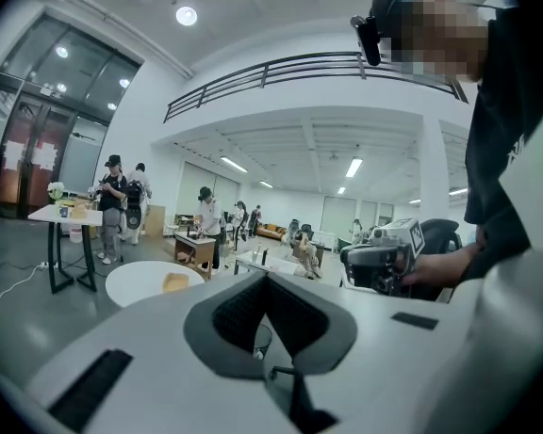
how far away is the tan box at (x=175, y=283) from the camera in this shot approximately 0.58m
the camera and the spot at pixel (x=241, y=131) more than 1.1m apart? yes
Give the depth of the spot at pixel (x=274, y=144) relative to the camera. approximately 2.89m
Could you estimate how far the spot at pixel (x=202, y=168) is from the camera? approximately 4.42m
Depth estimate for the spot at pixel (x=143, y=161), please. approximately 2.62m
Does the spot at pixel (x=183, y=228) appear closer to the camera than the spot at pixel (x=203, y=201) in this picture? no
